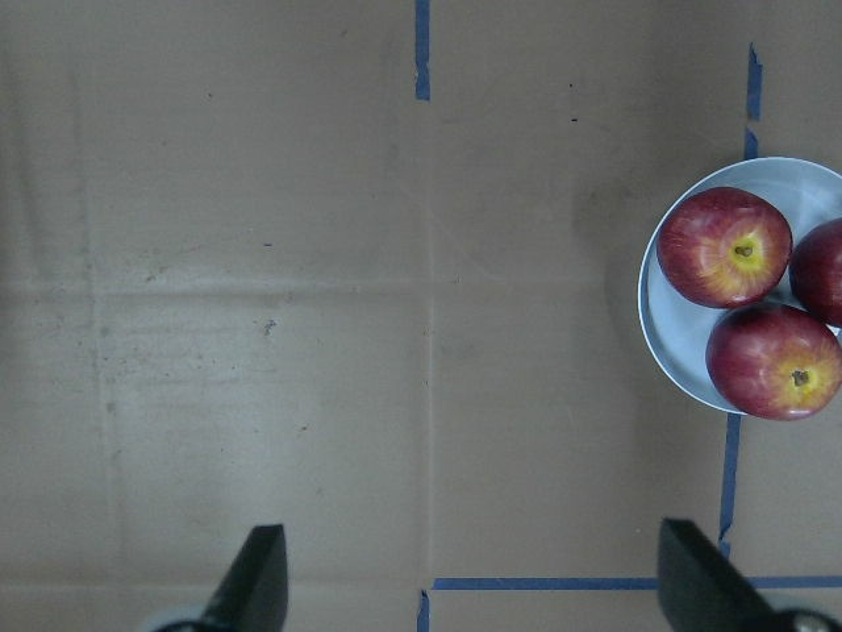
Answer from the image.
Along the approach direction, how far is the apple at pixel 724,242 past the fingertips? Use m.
Approx. 0.225 m.
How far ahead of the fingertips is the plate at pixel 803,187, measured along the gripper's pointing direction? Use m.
The plate at pixel 803,187: 0.285 m.
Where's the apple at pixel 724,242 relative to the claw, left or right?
Right for the apple at pixel 724,242.
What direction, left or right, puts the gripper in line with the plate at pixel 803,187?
Confirmed: right.
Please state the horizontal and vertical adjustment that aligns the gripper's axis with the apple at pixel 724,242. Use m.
Shift 0.174 m to the right and 0.083 m up.
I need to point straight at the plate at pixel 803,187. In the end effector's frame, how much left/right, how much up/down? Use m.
The sideways and vertical offset from the gripper's axis to the plate at pixel 803,187 is 0.258 m to the right and 0.124 m up.
